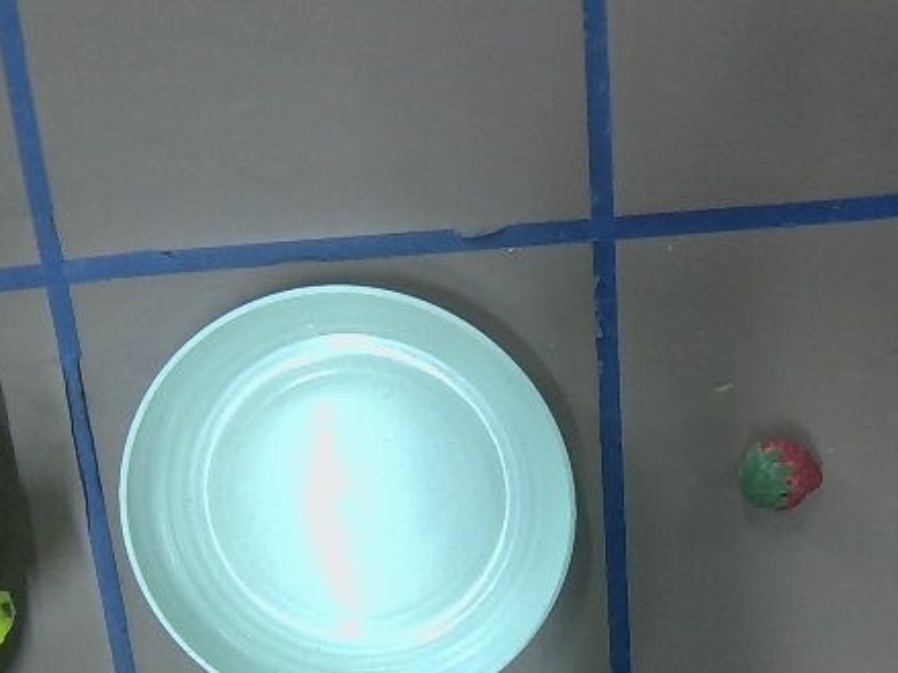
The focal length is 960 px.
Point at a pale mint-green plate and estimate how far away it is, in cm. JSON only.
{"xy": [348, 485], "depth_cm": 43.2}
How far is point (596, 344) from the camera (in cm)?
42.4
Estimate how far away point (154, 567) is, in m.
0.427
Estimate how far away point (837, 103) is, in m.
0.398
